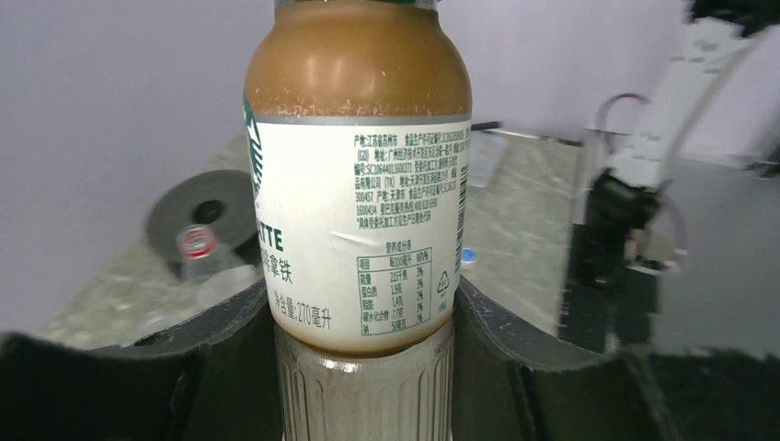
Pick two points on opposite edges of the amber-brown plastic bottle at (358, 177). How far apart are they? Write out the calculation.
True size ≈ 4.6 cm
Opposite edges: (254, 177), (465, 177)
Size in the image = 465 - 254 = 211 px
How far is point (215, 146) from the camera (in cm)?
83.0
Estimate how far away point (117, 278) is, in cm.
63.7
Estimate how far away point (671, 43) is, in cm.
65.5
